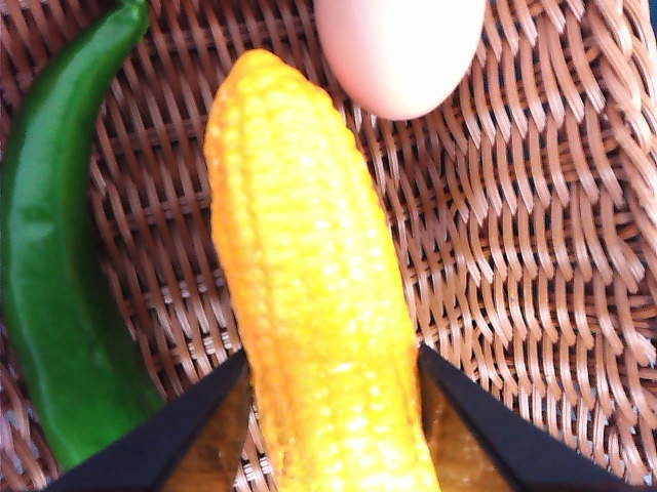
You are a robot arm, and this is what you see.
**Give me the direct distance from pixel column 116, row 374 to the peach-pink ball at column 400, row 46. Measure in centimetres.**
11cm

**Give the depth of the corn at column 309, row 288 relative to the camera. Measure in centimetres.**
10cm

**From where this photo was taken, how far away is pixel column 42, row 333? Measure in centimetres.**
11cm

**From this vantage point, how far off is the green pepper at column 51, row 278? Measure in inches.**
4in

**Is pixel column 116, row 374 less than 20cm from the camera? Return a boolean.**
true

